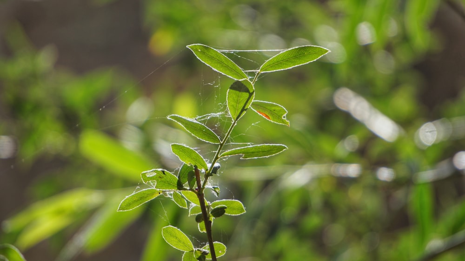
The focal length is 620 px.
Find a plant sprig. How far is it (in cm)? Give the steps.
Pixel: (199, 164)
Edge pixels: (166, 240), (287, 49)
Size in the image = √((287 − 166)² + (240 − 49)²) = 226 px
Actual size ≈ 10.2 cm
Depth = focal length × actual size / size in the image = 620 × 10.2 / 226 = 28.0 cm
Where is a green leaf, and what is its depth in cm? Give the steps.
Pixel: (112, 155)
Edge pixels: (80, 137), (148, 169)
Size in the image = √((148 − 80)² + (169 − 137)²) = 75 px
Actual size ≈ 5.9 cm
Depth = focal length × actual size / size in the image = 620 × 5.9 / 75 = 48.8 cm
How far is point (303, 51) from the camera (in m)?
0.278
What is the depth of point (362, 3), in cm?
49.9
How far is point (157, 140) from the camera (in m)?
0.564
